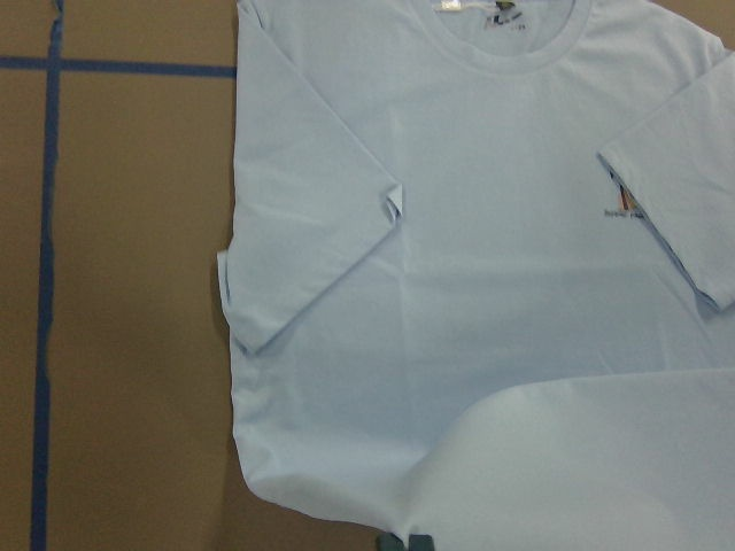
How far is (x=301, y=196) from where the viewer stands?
43.3 centimetres

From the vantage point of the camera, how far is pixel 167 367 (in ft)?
1.303

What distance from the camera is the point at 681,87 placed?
524 mm

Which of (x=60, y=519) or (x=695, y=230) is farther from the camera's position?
(x=695, y=230)

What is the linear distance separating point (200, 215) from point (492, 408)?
0.274 meters

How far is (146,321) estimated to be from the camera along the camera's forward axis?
1.310 ft

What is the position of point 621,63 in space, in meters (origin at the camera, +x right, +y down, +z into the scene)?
(0.246, -0.209, 0.517)

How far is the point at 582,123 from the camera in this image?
0.497m

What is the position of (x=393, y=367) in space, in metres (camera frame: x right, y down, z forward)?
(0.020, 0.072, 0.429)

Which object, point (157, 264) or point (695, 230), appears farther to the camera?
point (695, 230)

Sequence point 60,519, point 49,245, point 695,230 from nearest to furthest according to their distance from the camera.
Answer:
point 60,519, point 49,245, point 695,230

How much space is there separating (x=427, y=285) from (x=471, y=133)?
14.3cm

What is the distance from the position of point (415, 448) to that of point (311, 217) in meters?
0.201

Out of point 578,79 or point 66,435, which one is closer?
point 66,435

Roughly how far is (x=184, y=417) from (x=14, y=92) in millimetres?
280

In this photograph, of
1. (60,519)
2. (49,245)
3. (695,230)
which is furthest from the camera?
(695,230)

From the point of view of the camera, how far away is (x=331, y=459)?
403 millimetres

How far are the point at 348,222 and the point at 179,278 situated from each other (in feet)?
0.457

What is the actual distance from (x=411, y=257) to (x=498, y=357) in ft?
0.364

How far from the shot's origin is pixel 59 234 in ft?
1.302

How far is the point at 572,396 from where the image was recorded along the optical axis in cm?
27.6

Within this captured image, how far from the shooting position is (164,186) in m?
0.417

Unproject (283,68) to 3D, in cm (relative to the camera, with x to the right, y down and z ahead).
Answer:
(-7.1, -17.5, 44.5)
